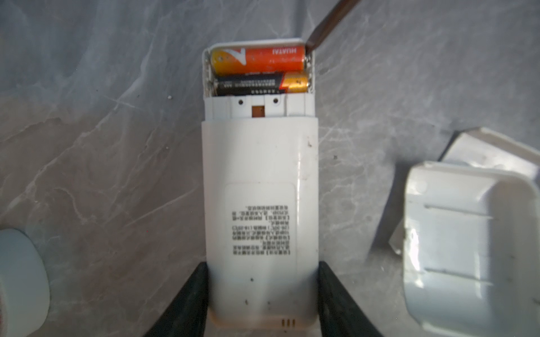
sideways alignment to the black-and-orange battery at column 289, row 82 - 0.5 inches right
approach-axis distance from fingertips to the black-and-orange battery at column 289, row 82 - 1.2 inches
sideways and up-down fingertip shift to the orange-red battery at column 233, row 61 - 0.5 inches left, 3.5 inches up
